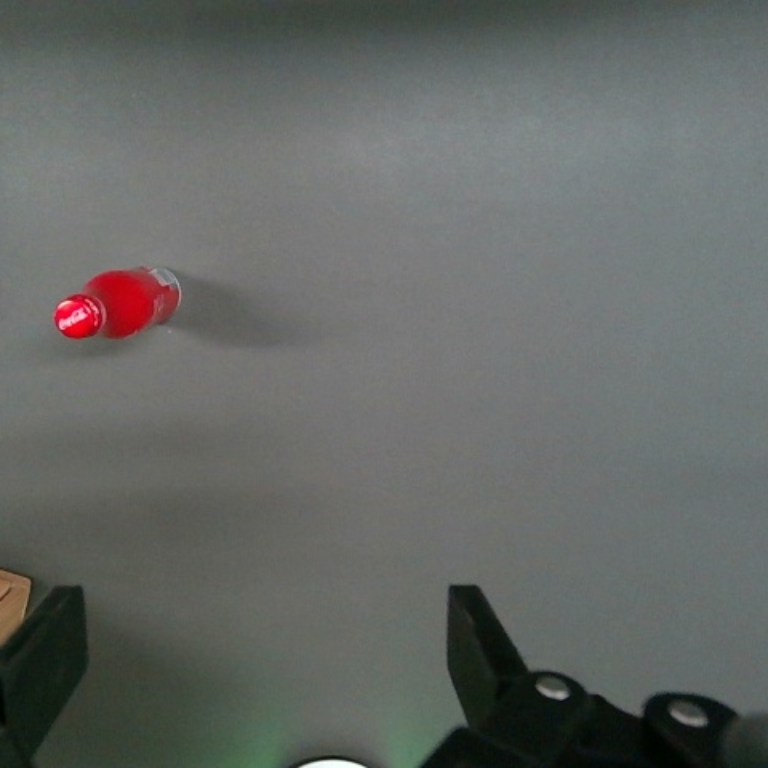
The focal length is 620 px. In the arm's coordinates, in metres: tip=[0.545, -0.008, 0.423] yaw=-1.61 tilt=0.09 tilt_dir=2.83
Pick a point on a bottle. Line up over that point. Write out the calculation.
Bottle: pixel (122, 303)
Spot straight below the gripper: (300, 344)
Error right in the image: about -0.122 m
Error up in the image: about 0.052 m
Image right, in the arm's axes = (cos(yaw), sin(yaw)) = (cos(-1.61), sin(-1.61)) = (-0.039, -0.999)
Image up, in the arm's axes = (-sin(yaw), cos(yaw)) = (0.999, -0.039)
Move = error right * image right + error up * image up = -0.122 * (-0.039, -0.999) + 0.052 * (0.999, -0.039) = (0.057, 0.120) m
Target = tip + move = (0.545, -0.008) + (0.057, 0.120) = (0.602, 0.112) m
Length of the move = sqrt(0.057^2 + 0.120^2) = 0.133 m
Lined up already (within 0.02 m)? 0.133 >= 0.02, so no
